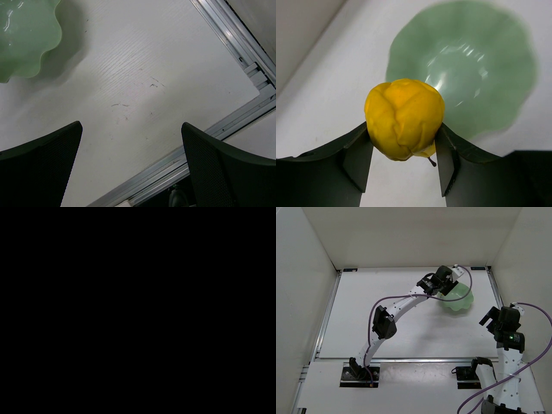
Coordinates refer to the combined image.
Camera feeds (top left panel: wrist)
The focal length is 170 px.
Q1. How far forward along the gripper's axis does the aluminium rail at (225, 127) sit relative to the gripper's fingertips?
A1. 0.089 metres

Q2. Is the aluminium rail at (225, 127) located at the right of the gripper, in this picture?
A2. yep

